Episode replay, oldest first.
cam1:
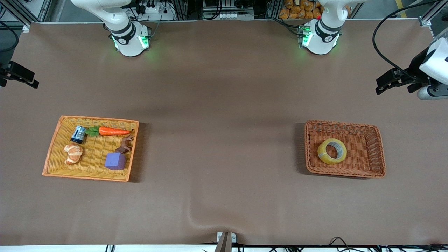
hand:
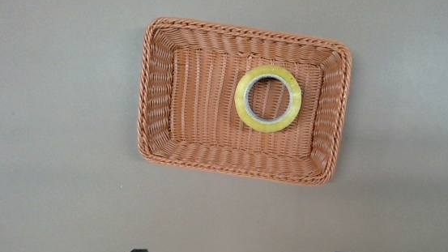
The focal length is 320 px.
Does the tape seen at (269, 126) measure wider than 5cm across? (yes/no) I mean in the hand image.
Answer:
Yes
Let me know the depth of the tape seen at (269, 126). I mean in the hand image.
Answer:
56.2cm
